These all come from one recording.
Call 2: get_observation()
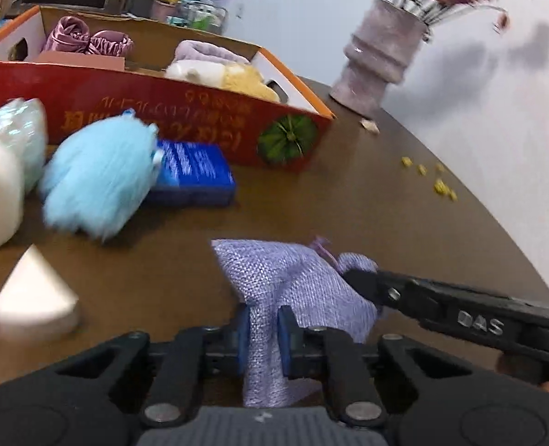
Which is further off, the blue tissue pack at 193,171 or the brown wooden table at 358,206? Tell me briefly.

The brown wooden table.

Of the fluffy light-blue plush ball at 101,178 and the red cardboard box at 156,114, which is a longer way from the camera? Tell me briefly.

The red cardboard box sits farther back.

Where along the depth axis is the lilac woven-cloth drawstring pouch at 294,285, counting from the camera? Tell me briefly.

160 mm, roughly.

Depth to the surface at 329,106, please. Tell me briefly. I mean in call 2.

Around 599 mm.

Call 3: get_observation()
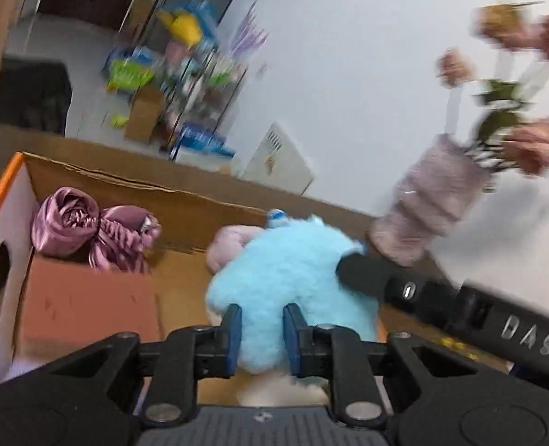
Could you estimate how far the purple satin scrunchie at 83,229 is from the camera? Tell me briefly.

Roughly 240 mm.

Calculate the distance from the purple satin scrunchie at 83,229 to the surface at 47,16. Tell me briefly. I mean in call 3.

About 4460 mm apart.

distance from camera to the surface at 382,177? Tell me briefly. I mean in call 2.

Somewhere near 444 mm.

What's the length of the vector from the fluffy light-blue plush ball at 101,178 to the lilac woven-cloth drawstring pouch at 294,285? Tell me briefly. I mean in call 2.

I'd say 117 mm.

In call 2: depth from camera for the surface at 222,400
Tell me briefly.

It's 148 mm away.

